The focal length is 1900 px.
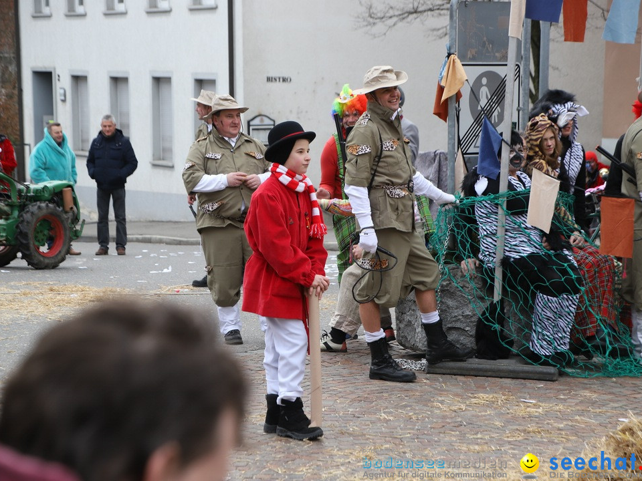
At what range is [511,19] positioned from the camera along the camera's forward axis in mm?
12978

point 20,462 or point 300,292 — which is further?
point 300,292

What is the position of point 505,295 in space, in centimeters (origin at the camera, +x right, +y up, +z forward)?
(132, -40, 1359)

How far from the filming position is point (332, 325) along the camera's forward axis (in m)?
14.9

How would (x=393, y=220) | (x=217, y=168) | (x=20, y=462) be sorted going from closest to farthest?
1. (x=20, y=462)
2. (x=393, y=220)
3. (x=217, y=168)

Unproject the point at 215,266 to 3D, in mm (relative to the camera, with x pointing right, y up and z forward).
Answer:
(-837, -210, 15074)

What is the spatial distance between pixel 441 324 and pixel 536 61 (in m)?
22.6

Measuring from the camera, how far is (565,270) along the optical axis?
1302 cm

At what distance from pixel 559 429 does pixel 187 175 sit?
5.29 m

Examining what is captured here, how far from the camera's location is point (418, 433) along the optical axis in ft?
34.0

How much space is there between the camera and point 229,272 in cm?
1505

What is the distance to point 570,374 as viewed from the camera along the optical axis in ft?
43.6

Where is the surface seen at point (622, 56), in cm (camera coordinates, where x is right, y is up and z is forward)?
(546, 333, 3432)

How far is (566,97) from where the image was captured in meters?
15.0

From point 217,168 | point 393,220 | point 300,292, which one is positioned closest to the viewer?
point 300,292

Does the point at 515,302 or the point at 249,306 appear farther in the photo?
the point at 515,302

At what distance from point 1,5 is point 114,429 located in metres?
68.5

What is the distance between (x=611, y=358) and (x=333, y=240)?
22.4 metres

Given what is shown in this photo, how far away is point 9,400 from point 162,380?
7.2 inches

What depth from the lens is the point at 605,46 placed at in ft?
123

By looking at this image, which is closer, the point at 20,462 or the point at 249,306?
the point at 20,462

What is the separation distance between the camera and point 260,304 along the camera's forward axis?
1027cm

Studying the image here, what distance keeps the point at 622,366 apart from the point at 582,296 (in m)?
0.62
